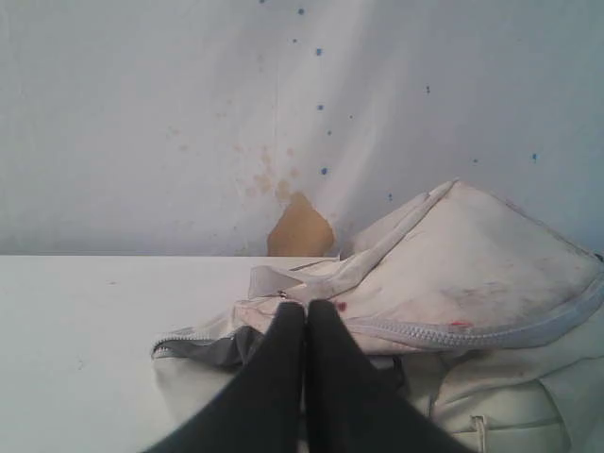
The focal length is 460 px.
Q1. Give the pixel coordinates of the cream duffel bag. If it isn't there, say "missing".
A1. <472, 274>

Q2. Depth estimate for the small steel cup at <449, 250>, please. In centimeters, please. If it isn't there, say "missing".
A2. missing

